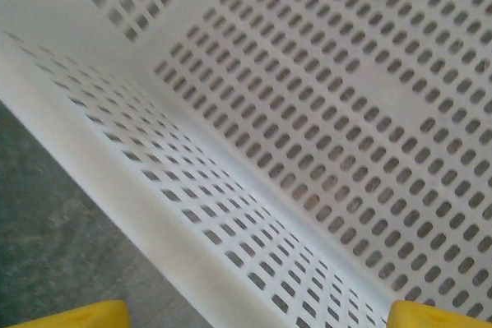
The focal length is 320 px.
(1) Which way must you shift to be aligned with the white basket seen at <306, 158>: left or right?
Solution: right
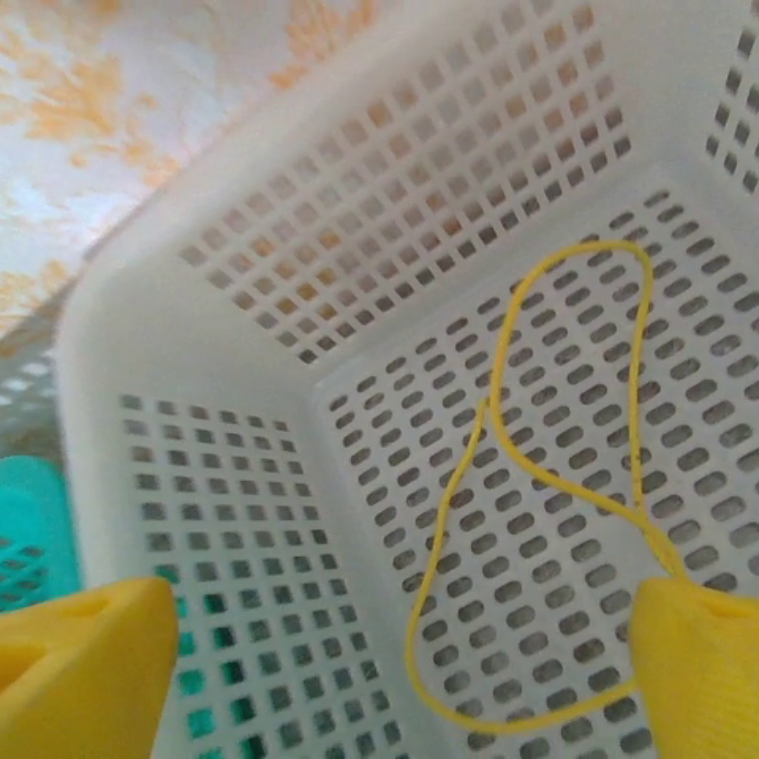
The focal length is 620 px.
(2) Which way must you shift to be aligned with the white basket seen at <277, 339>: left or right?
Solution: left
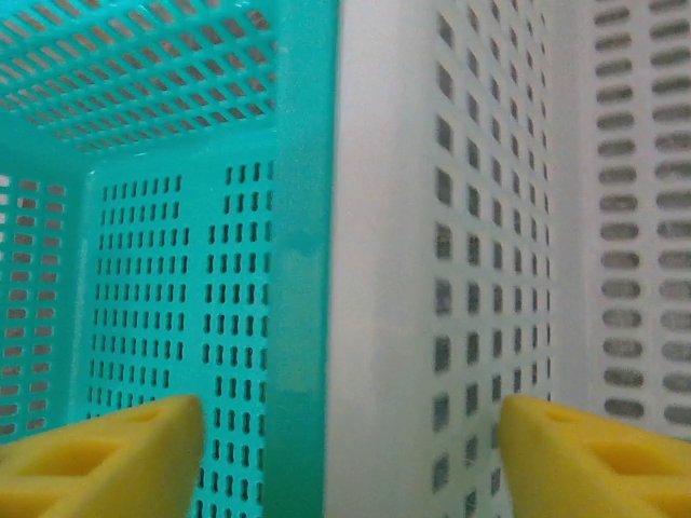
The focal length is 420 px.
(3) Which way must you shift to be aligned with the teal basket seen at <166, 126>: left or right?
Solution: left
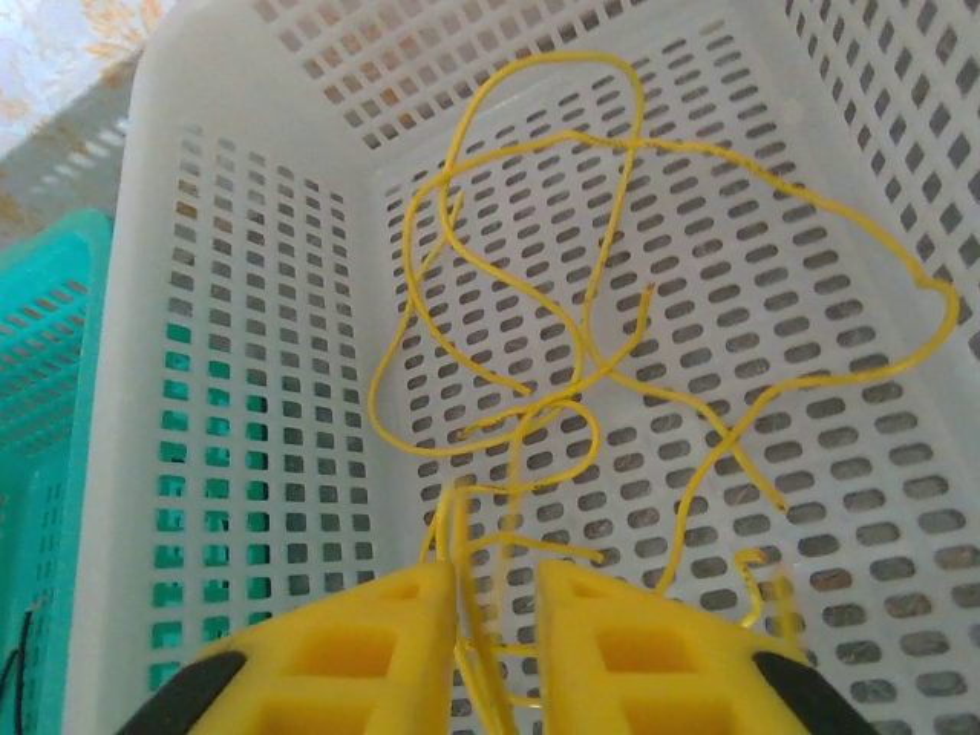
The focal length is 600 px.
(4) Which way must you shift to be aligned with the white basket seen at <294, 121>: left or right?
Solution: left
